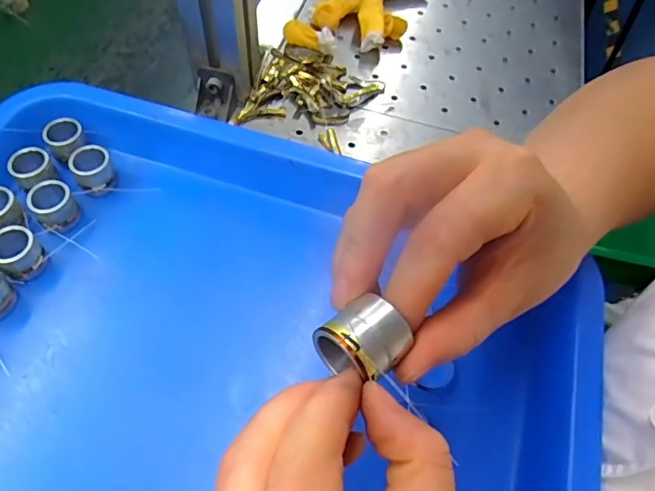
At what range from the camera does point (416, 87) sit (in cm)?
40.5

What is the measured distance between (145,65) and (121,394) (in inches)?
11.01

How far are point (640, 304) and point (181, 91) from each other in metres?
0.33

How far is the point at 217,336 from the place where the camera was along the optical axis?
10.86 inches

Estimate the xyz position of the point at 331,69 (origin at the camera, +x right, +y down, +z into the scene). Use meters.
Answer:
(0.003, -0.139, 0.393)

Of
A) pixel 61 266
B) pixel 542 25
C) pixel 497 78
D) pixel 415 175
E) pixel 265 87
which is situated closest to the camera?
pixel 415 175

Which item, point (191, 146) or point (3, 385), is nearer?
point (3, 385)

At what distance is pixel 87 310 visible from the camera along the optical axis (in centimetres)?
27.6

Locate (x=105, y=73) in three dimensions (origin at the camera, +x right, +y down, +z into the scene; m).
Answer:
(-0.183, -0.142, 0.397)

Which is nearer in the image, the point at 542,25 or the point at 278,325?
the point at 278,325

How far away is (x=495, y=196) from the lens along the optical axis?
162mm

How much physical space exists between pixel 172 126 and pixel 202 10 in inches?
3.13

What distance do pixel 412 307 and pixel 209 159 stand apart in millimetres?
208

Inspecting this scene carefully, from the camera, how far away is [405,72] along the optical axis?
1.358ft

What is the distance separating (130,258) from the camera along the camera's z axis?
29.6 cm

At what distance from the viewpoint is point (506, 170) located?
16.6cm

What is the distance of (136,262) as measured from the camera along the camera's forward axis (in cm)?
29.5

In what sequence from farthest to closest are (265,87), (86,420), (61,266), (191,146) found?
(265,87) > (191,146) > (61,266) > (86,420)

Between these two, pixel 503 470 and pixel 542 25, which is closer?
pixel 503 470

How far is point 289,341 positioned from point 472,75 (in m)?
0.28

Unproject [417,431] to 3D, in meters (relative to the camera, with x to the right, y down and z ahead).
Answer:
(0.025, 0.052, 0.141)

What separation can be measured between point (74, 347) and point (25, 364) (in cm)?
2.6

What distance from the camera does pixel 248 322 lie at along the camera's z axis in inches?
11.17
